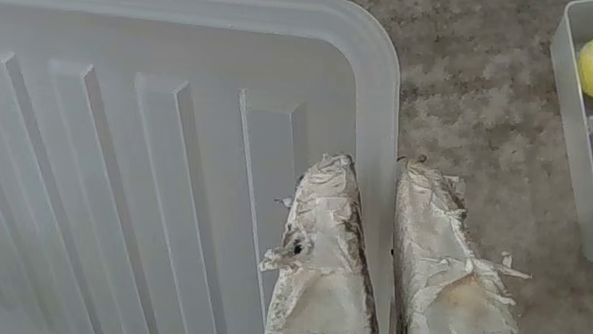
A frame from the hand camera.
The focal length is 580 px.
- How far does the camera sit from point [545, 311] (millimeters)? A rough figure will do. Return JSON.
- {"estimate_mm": 593}
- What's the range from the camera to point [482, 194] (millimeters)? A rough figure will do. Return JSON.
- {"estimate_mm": 621}
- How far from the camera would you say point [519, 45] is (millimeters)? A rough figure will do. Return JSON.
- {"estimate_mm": 646}
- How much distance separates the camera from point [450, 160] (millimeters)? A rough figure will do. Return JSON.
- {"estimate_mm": 631}
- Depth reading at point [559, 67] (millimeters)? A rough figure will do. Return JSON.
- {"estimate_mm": 612}
